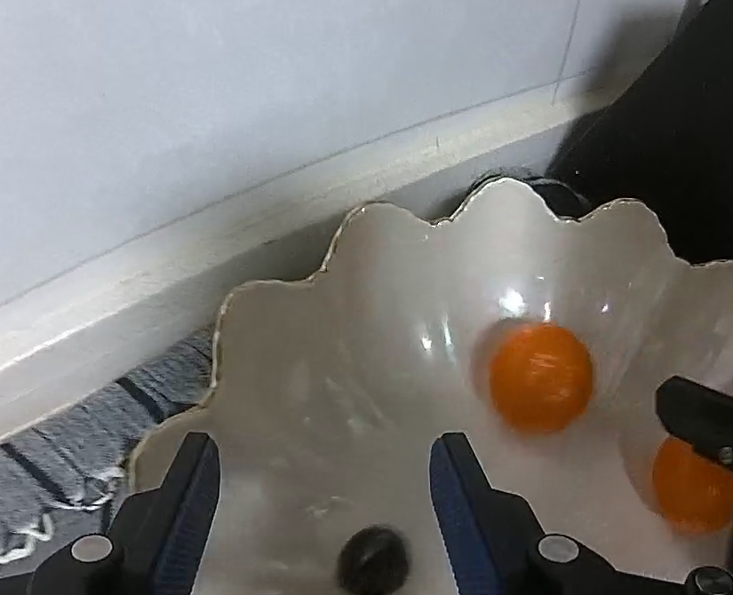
(1) What's the depth of the dark plum seen at 373,559 in this frame? Report lengths in centimeters. Use a full sentence.
Solution: Seen from the camera, the dark plum seen at 373,559 lies at a depth of 18 centimetres.
(2) Please tell me the depth of the striped grey cloth seen at 47,486 as seen from the camera. Report lengths in centimeters. Use a full sentence.
Solution: Seen from the camera, the striped grey cloth seen at 47,486 lies at a depth of 20 centimetres.
(3) Depth reading at the white scalloped bowl seen at 278,344? Report lengths in centimeters. Use a full sentence.
Solution: From the look of it, the white scalloped bowl seen at 278,344 is 19 centimetres from the camera.
(4) Tell me how far into the scene point 652,420 sits, measured from the camera. Report lengths in centimeters. Use a full sentence.
Solution: In camera coordinates, point 652,420 has a depth of 22 centimetres.
(5) Please report the distance between the lens and point 120,465. Report lengths in centimeters. Use a full sentence.
Solution: Relative to the camera, point 120,465 sits at a depth of 21 centimetres.
(6) the depth at point 115,234? Report lengths in centimeters. Use a full sentence.
Solution: The distance between the camera and point 115,234 comes out to 21 centimetres.
(7) Where along the depth axis is point 111,494, counting from the camera? Report lengths in centimeters. Use a full sentence.
Solution: The distance between the camera and point 111,494 comes out to 20 centimetres.
